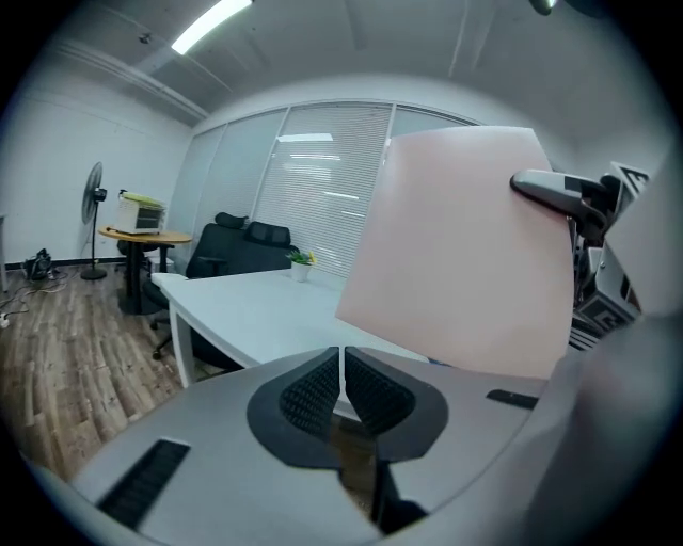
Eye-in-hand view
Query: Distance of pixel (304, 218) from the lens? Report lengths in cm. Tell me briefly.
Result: I'd estimate 123.1 centimetres.
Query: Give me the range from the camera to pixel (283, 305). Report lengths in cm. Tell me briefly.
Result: It's roughly 48.6 centimetres from the lens.
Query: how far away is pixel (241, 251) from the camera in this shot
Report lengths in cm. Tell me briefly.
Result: About 104.7 centimetres.
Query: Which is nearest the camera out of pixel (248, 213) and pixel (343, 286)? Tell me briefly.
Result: Looks like pixel (343, 286).
